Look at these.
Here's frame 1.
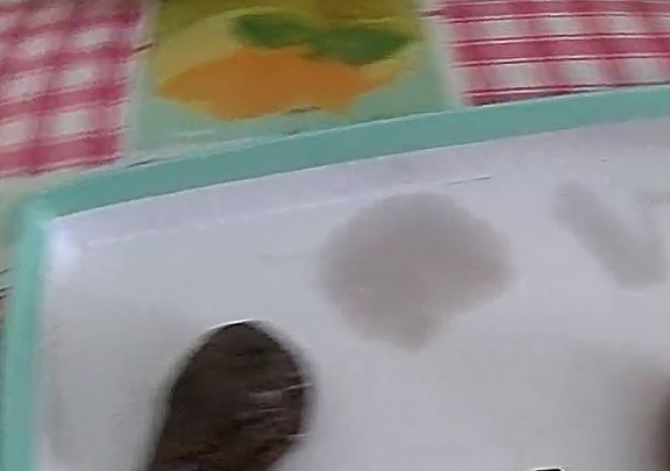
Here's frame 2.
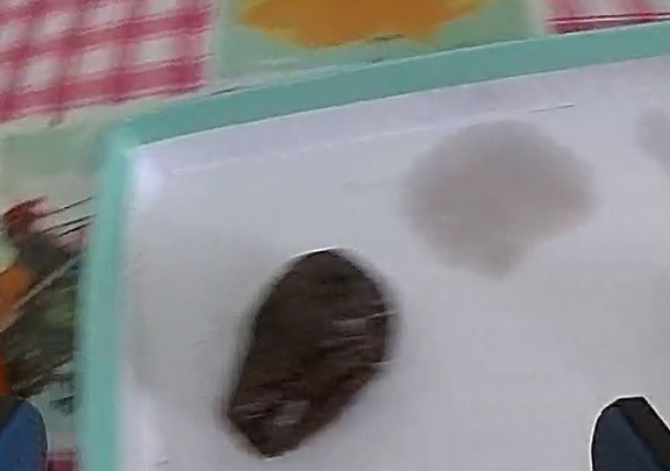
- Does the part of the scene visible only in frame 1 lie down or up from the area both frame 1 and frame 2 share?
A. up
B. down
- A. up
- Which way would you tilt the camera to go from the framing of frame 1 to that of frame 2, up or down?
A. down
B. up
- A. down
